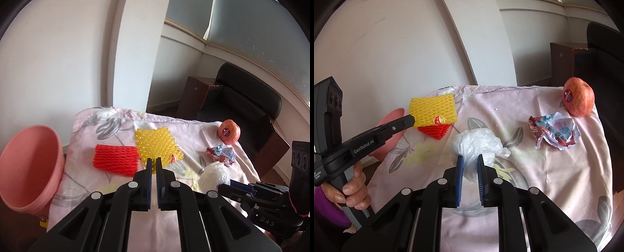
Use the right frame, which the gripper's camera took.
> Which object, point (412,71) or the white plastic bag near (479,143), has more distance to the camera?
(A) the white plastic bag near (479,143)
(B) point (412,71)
(B) point (412,71)
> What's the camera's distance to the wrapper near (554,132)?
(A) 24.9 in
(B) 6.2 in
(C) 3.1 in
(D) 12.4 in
(B) 6.2 in
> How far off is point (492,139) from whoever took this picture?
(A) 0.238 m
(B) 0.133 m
(B) 0.133 m
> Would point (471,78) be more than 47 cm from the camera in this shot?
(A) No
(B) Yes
(B) Yes
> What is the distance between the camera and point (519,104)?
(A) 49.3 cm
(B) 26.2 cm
(B) 26.2 cm
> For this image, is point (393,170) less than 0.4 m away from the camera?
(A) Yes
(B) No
(A) Yes
